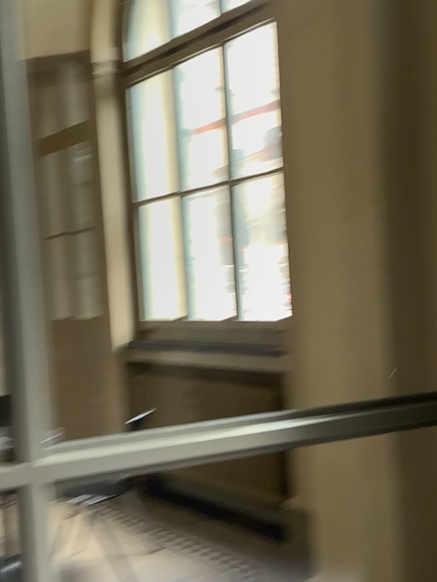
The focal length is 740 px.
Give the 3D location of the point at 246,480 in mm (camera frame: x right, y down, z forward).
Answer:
(173, 1167, 4496)

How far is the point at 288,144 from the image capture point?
2962 millimetres

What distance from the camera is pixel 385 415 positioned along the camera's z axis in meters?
1.72

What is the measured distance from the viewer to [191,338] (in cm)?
498

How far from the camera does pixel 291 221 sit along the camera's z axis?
2.99 meters

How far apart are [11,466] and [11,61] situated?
2.45 feet

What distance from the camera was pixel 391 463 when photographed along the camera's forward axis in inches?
101

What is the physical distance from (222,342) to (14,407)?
3.33 meters

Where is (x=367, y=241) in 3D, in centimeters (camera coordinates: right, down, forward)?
(51, -17, 254)

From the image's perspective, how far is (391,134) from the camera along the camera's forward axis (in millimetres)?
2490

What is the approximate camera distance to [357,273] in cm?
260

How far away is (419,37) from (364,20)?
19 centimetres

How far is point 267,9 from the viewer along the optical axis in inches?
162

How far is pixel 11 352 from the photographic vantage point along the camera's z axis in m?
1.40

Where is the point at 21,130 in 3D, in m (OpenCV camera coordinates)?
(-0.36, -0.29, 1.35)

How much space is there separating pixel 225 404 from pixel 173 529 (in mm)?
846
